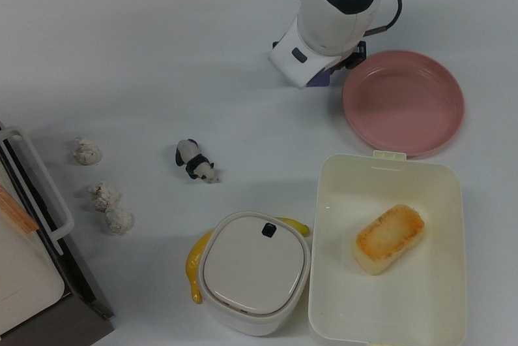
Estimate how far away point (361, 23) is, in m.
0.646
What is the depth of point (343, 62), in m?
0.913
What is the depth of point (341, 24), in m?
0.636
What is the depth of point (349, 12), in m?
0.619
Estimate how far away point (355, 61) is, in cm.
87.9
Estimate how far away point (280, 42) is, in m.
0.750
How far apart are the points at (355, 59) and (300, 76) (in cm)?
15.6
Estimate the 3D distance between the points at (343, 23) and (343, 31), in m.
0.022
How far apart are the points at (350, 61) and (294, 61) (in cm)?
17.5
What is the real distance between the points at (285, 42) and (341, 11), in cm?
14.3
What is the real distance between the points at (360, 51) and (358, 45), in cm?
1.1
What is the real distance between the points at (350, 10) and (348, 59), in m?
0.295
